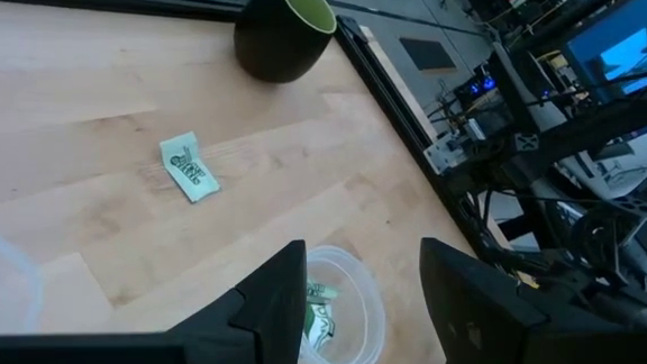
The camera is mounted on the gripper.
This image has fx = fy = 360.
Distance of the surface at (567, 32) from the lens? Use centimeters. 93.9 centimeters
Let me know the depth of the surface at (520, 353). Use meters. 0.059 meters
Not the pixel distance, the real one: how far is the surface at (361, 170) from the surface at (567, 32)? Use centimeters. 81.5 centimeters
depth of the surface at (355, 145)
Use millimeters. 538 millimeters
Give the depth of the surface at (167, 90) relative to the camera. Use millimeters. 350 millimeters
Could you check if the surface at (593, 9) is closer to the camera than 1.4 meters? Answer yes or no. yes
